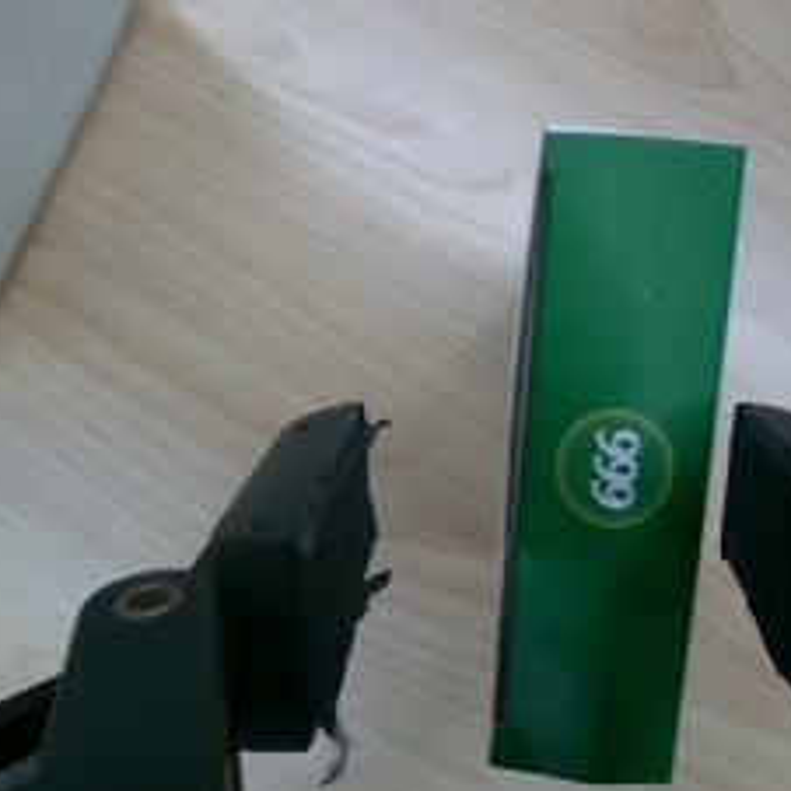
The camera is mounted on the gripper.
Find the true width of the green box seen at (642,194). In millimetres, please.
The green box seen at (642,194) is roughly 27 millimetres across.
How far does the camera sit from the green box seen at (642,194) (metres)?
The green box seen at (642,194) has a depth from the camera of 0.104 metres.
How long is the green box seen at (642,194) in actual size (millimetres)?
The length of the green box seen at (642,194) is about 92 millimetres.
